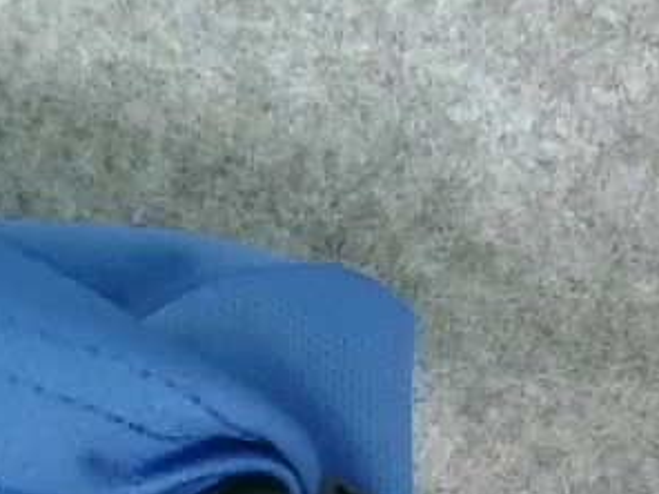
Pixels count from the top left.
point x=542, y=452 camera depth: 7.9 inches
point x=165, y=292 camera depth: 6.2 inches
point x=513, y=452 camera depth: 7.8 inches
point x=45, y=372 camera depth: 5.2 inches
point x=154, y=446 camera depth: 5.3 inches
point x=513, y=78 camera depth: 7.7 inches
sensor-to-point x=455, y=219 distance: 7.7 inches
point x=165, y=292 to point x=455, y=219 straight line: 2.6 inches
